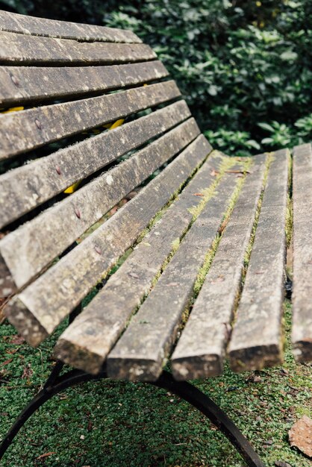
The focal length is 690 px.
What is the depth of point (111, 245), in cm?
136.0
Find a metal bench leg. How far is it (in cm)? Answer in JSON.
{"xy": [212, 415], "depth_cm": 128.0}
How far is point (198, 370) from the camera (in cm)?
107.3
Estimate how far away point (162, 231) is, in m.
1.529
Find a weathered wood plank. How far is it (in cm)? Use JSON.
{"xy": [220, 289], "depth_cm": 124.9}
